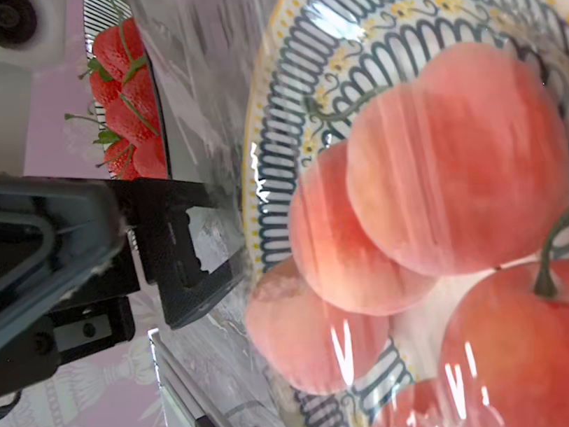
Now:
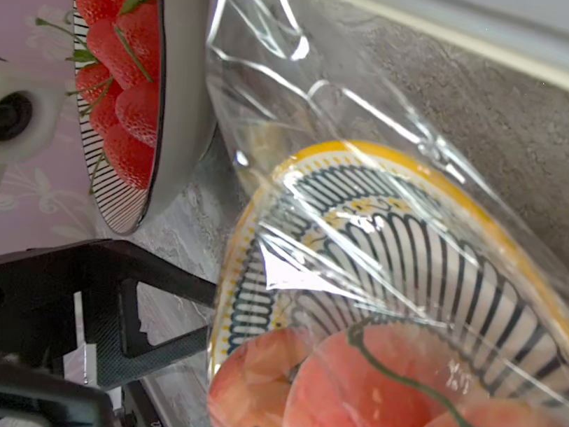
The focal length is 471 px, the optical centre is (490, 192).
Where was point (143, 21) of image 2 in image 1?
[141, 83]
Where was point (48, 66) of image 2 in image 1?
[87, 165]
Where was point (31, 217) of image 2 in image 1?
hidden
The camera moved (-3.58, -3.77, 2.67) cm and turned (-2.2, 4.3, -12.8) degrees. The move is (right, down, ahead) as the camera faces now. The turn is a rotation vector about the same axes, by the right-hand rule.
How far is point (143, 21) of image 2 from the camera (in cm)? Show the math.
Same point in image 1: (141, 83)
Lens distortion: small, but non-square pixels can throw off triangulation
Estimated depth ≈ 23.3 cm
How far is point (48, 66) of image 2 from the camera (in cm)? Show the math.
Same point in image 1: (87, 165)
Lens distortion: small, but non-square pixels can throw off triangulation
Estimated depth ≈ 49.6 cm
